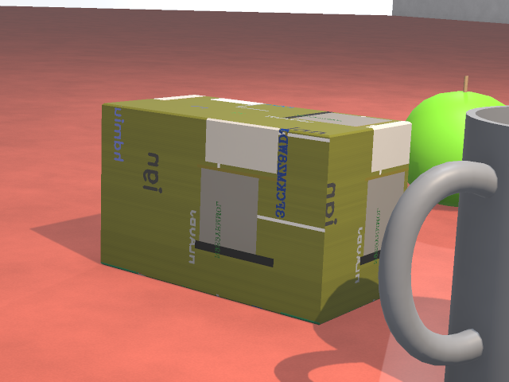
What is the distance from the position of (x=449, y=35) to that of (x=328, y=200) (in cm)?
302.9

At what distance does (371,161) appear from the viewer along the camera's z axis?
0.41 m

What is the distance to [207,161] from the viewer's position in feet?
1.40

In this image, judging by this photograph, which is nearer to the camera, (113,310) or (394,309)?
(394,309)

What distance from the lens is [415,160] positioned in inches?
24.22

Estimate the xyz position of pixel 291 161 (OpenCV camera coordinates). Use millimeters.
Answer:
(15, -12, 400)

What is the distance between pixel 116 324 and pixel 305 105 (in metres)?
0.79

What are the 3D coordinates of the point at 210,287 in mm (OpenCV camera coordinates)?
(-19, 42, 436)

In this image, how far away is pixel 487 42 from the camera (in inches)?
114.48

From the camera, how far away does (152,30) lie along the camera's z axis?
283.9 cm

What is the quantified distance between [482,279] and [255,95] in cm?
95.3

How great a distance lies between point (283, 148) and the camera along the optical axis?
401mm

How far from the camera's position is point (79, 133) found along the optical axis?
2.903 feet

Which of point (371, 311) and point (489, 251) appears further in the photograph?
point (371, 311)

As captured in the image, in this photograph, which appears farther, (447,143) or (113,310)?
(447,143)

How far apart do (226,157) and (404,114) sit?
28.14 inches

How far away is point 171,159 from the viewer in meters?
0.44

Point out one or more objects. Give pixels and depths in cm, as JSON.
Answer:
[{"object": "mug", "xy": [472, 256], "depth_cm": 31.8}]
